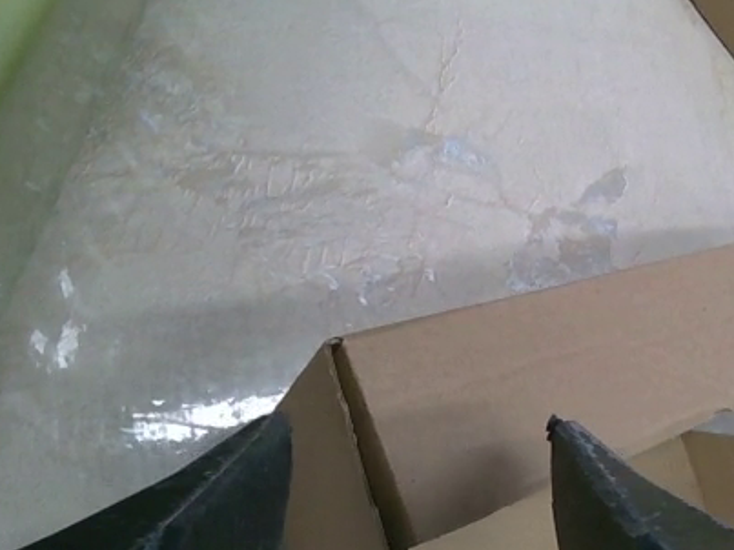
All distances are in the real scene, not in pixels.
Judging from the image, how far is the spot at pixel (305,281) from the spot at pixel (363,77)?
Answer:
3.6 inches
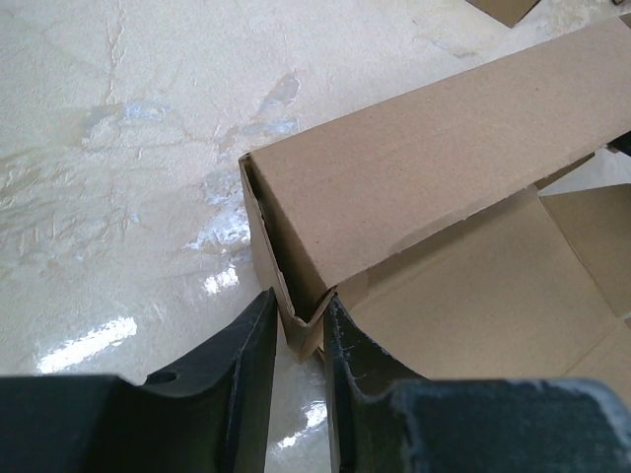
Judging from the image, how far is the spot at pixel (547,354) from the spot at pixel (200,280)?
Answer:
7.3 inches
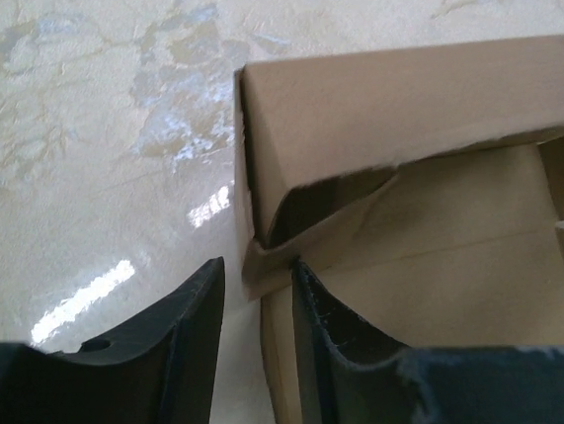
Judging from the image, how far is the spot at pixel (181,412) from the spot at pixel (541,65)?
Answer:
5.0 inches
